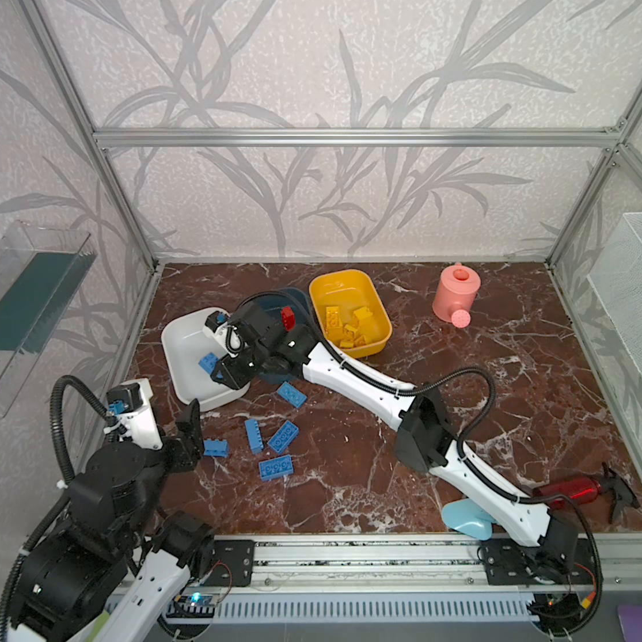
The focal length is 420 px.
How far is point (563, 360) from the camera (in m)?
1.02
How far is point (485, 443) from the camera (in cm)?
89.2
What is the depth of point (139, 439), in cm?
53.8
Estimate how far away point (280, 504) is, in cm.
81.8
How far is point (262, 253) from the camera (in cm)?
126.3
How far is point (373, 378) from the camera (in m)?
0.65
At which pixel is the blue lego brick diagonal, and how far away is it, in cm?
(287, 433), 88.6 cm
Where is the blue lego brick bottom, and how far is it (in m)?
(277, 467), 0.845 m
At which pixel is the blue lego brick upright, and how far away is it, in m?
(252, 424), 0.894 m
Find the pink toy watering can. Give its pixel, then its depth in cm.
(459, 284), 102.2 cm
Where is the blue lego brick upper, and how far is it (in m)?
(294, 394), 0.959 m
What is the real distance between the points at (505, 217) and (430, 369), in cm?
49.3
